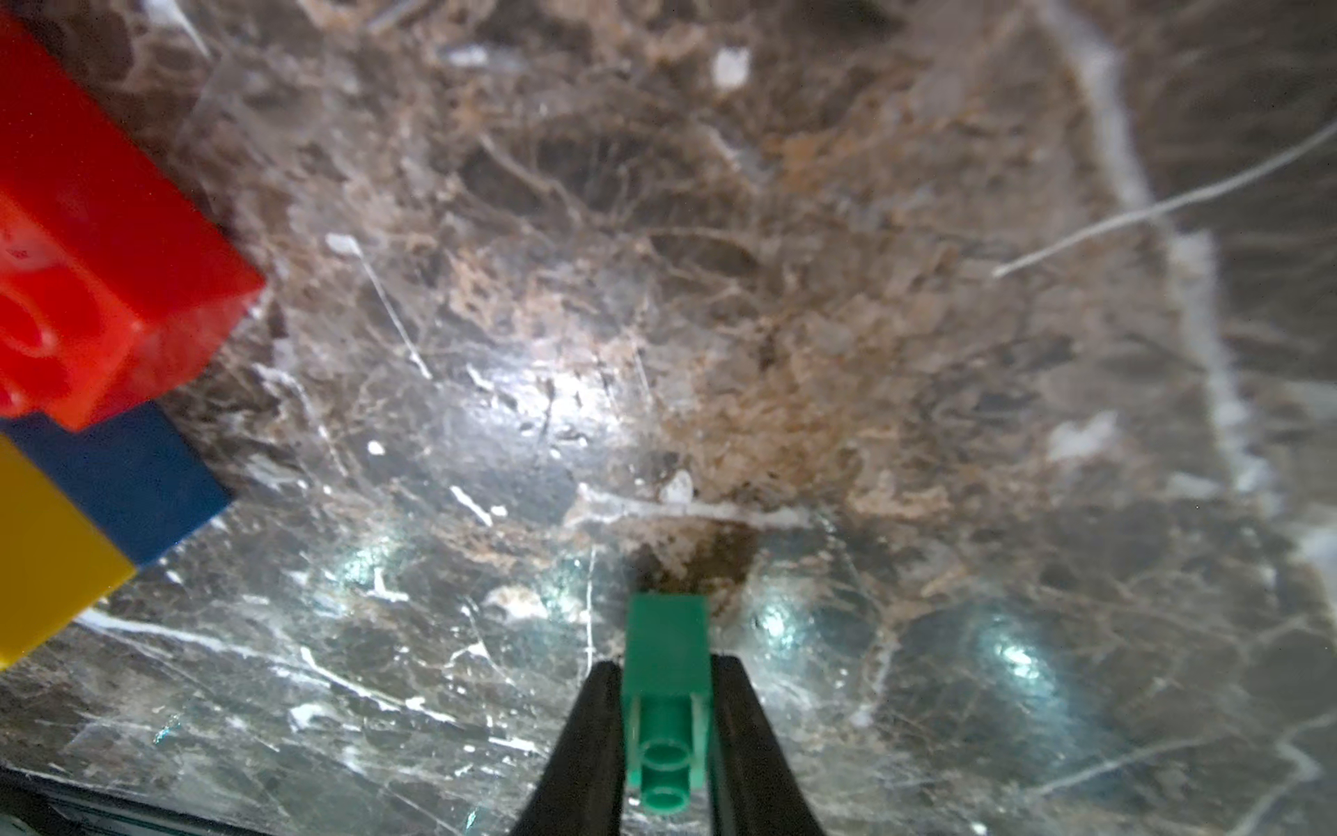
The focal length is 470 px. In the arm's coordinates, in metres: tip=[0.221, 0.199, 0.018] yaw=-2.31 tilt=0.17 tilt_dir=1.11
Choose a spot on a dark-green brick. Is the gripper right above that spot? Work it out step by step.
Dark-green brick: pixel (665, 629)
Where the gripper would land: (669, 684)
Gap right in the image ~ -0.001 m
Gap up in the image ~ 0.014 m
Image right, in the arm's axes = (cos(yaw), sin(yaw)) = (cos(-2.31), sin(-2.31)) = (-0.674, -0.739)
Image up, in the arm's axes = (-sin(yaw), cos(yaw)) = (0.739, -0.674)
Move = gap right * image right + gap up * image up = -0.001 * (-0.674, -0.739) + 0.014 * (0.739, -0.674) = (0.011, -0.009) m
New position = tip + move = (0.221, 0.199) + (0.011, -0.009) = (0.232, 0.190) m
Length of the move = sqrt(0.011**2 + (-0.009)**2) = 0.014 m
Lined up (within 0.02 m)? 0.014 < 0.02, so yes
